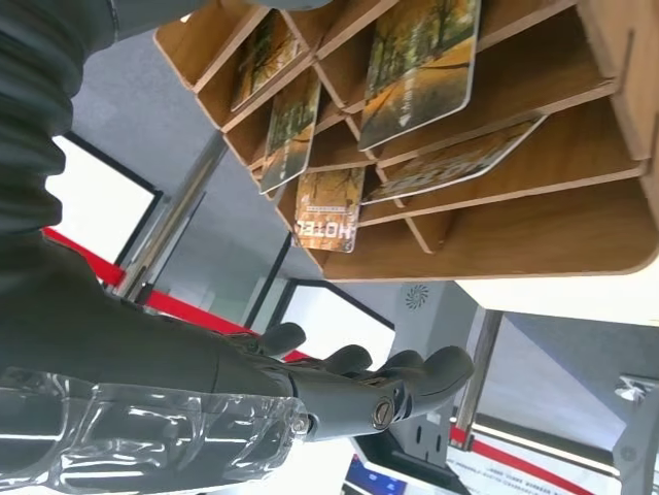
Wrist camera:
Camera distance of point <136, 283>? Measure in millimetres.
approximately 1064 mm
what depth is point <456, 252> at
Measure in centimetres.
approximately 19.4 cm
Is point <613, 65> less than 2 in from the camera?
no
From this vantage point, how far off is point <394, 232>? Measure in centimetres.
approximately 23.7 cm
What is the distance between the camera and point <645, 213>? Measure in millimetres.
approximately 138 mm
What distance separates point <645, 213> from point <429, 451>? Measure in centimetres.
approximately 119.6 cm
